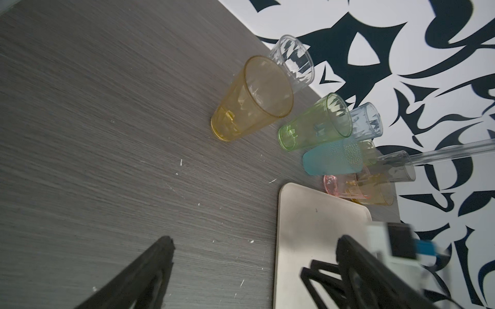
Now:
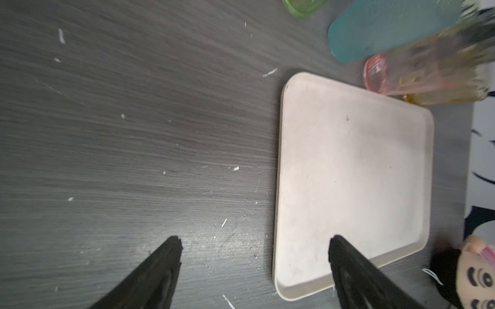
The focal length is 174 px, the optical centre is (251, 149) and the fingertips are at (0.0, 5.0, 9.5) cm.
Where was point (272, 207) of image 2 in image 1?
[272, 272]
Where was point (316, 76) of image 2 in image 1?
[298, 185]
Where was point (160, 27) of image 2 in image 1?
[222, 157]
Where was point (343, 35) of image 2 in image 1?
[311, 163]
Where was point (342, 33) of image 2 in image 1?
[310, 162]
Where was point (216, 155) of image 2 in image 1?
[241, 231]
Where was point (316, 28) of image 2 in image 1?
[296, 156]
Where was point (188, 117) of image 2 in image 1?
[230, 206]
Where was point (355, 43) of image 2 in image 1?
[317, 168]
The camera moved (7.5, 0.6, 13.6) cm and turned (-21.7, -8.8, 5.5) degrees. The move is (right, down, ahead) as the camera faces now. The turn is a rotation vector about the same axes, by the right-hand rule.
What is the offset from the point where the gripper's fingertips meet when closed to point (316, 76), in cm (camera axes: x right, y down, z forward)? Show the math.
In image 1: (298, 185)
Lens distortion: small, but non-square pixels can throw off triangulation
Estimated depth ~ 22.6 cm
Right of the camera ~ 8.4 cm
Down from the camera ~ -8.8 cm
From the fingertips = (right, down, depth) - fingertips = (8.4, -8.8, 22.6) - (0.0, 5.0, 9.5) = (8.4, -13.8, 13.1) cm
If I closed now, would that point be between the fingertips? no
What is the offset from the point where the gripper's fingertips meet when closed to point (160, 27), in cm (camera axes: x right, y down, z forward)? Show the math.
In image 1: (222, 157)
Lens distortion: small
With the camera's turn undone = (222, 157) rotated by (21.7, 8.8, -5.5) degrees = (246, 91)
Disparity in x = 246 - 160 = 86 px
Pixels from centre = 246 - 251 = -5 px
Depth = (focal length * move right - pixels from centre * move ahead) / disparity = (174 * 7.5 - (-5) * 13.6) / 86 = (1305 - (-68)) / 86 = 1373 / 86 = 16.0 cm
Right of the camera ~ -8.6 cm
Down from the camera ~ -10.5 cm
From the fingertips = (right, down, depth) - fingertips = (-8.6, -10.5, 16.0) - (0.0, 5.0, 9.5) = (-8.6, -15.5, 6.5) cm
If I closed now, would that point be between the fingertips? no
